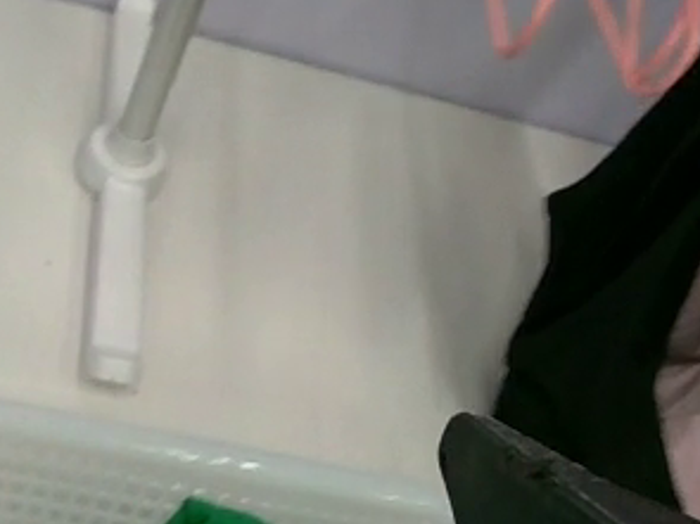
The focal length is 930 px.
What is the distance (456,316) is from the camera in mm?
691

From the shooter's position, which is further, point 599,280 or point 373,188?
point 373,188

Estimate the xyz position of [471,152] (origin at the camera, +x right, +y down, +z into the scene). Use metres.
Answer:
(0.100, -0.092, 0.824)

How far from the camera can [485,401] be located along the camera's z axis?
2.133 feet

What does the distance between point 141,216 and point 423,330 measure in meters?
0.214

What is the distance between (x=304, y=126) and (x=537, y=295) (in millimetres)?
253

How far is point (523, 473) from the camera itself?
0.401 ft

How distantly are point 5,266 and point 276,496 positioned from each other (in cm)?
25.1

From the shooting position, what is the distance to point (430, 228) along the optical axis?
0.742 metres

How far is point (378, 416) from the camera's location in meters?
0.606

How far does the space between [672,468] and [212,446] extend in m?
0.372

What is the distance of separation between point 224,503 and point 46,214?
26.8cm

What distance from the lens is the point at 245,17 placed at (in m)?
0.778

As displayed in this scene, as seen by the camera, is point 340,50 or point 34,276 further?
point 340,50

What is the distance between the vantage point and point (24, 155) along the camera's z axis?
0.627 meters

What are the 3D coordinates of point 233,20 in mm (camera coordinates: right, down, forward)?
(-98, -202, 780)

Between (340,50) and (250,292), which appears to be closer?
(250,292)

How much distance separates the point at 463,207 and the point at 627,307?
0.224 meters

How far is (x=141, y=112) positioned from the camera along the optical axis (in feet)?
1.965

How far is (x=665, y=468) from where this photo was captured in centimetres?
59.5

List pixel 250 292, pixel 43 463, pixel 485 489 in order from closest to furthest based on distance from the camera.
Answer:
1. pixel 485 489
2. pixel 43 463
3. pixel 250 292

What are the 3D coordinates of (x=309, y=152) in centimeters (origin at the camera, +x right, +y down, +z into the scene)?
(-3.4, -8.6, 74.5)

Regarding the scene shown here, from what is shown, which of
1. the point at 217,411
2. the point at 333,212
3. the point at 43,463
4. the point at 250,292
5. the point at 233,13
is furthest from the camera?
the point at 233,13
